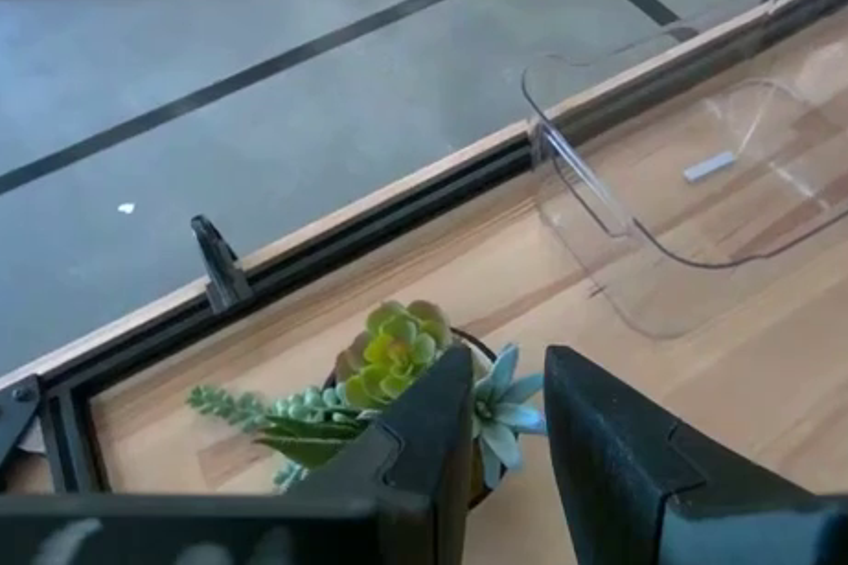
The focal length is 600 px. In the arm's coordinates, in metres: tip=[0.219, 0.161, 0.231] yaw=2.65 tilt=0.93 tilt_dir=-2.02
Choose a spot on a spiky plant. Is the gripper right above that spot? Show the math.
Spiky plant: pixel (401, 350)
Spot straight below the gripper: (511, 560)
Offset right in the picture ≈ -0.049 m
Offset up in the picture ≈ 0.083 m
Picture right, in the arm's axes = (cos(yaw), sin(yaw)) = (cos(2.65), sin(2.65)) = (-0.882, 0.472)
Picture up, in the arm's axes = (-sin(yaw), cos(yaw)) = (-0.472, -0.882)
Move = offset right · picture right + offset up · picture up = -0.049 · (-0.882, 0.472) + 0.083 · (-0.472, -0.882) = (0.004, -0.096) m
New position = tip + move = (0.219, 0.161) + (0.004, -0.096) = (0.223, 0.065) m
Distance to move = √(0.004² + (-0.096)²) = 0.096 m
Lined up (within 0.02 m)? 0.096 ≥ 0.02, so no
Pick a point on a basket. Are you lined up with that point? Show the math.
Basket: pixel (751, 138)
Spot straight below the gripper: (511, 560)
Offset right in the picture ≈ 0.192 m
Offset up in the picture ≈ 0.279 m
Picture right, in the arm's axes = (cos(yaw), sin(yaw)) = (cos(2.65), sin(2.65)) = (-0.882, 0.472)
Picture up, in the arm's axes = (-sin(yaw), cos(yaw)) = (-0.472, -0.882)
Move = offset right · picture right + offset up · picture up = 0.192 · (-0.882, 0.472) + 0.279 · (-0.472, -0.882) = (-0.301, -0.155) m
New position = tip + move = (0.219, 0.161) + (-0.301, -0.155) = (-0.082, 0.006) m
Distance to move = √((-0.301)² + (-0.155)²) = 0.339 m
Lined up (within 0.02 m)? 0.339 ≥ 0.02, so no
